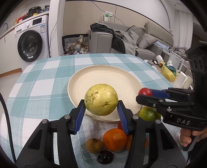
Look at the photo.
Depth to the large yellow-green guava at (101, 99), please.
9.4 centimeters
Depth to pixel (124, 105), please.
10.1 centimeters
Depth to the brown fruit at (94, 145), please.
8.7 centimeters
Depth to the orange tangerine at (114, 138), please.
8.8 centimeters
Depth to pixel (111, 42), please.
89.3 centimeters
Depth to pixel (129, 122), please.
7.1 centimeters
